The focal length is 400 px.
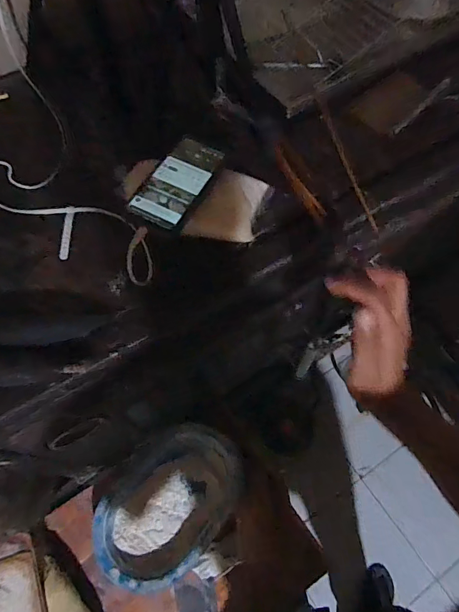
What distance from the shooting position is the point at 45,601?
72.1 centimetres

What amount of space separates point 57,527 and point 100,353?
0.630 meters

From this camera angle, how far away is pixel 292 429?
117.9 centimetres

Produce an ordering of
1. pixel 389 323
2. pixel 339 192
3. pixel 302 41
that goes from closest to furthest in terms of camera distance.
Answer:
1. pixel 389 323
2. pixel 339 192
3. pixel 302 41

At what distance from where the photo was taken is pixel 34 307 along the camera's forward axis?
1.731ft

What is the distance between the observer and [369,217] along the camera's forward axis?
577mm

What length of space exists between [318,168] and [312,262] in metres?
0.139

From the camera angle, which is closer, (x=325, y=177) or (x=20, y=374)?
(x=20, y=374)

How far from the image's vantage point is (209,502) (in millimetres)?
889

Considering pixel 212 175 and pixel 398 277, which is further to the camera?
pixel 212 175

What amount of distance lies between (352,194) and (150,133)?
1.007ft

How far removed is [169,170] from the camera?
1.723ft

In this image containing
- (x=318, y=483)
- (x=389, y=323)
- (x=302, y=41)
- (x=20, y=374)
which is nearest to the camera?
(x=389, y=323)

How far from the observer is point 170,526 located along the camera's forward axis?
862 mm

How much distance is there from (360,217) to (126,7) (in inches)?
16.25

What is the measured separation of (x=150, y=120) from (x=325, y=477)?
110.6 cm

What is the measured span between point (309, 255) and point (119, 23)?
0.397 metres

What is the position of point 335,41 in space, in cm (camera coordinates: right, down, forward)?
(18.6, -46.0, 70.3)

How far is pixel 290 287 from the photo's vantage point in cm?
61.1

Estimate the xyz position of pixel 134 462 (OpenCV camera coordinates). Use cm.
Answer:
(-21.2, 35.1, 87.7)

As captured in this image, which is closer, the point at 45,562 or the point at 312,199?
the point at 312,199

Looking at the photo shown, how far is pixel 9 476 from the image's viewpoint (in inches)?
38.87

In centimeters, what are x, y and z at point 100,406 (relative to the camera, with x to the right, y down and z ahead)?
(-20.1, 15.7, 61.3)
